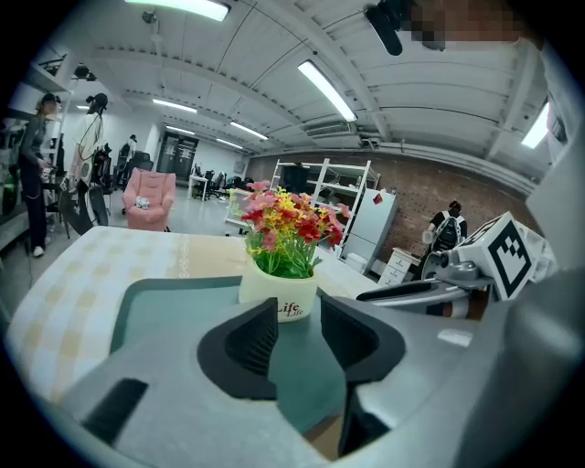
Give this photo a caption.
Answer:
A gripper closes in on a cheerful pot of flowers in a busy indoor workspace.
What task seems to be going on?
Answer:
A gripper seems to be reaching for a small potted plant on a table.
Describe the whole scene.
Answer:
A gripper with dark jaws is in front of a potted bunch of colourful flowers on a table with a checked cloth. Behind it is a large workshop-like room with a pink armchair, white shelving and a brick wall. A few people or figures stand in the background under bright ceiling lights.
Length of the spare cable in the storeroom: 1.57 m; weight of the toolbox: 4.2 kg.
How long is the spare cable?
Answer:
The spare cable is 1.57 m long.
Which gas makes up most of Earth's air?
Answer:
Nitrogen
Roughly how far is point (274, 229) from the cream pot seen at (277, 291) in the actual scene? Report lengths in centimeters.
Answer:
About 7.9 centimeters
